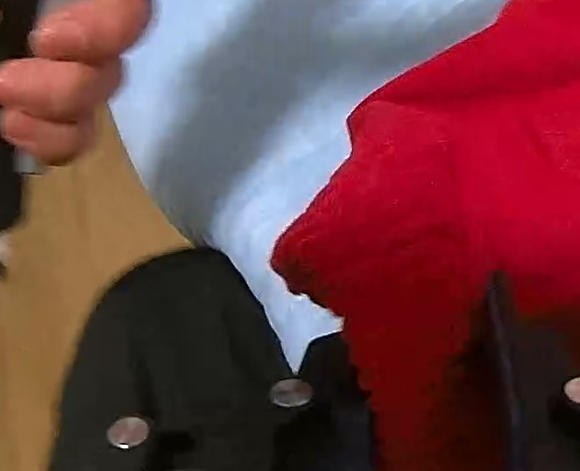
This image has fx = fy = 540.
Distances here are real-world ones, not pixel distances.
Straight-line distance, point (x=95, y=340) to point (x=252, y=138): 125 millimeters.
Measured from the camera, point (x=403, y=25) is 244 millimeters away.
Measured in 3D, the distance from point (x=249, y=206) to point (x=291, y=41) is 105 millimeters.
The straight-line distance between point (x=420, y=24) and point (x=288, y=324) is 152 millimeters.
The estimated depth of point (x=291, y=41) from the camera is 289 millimeters.
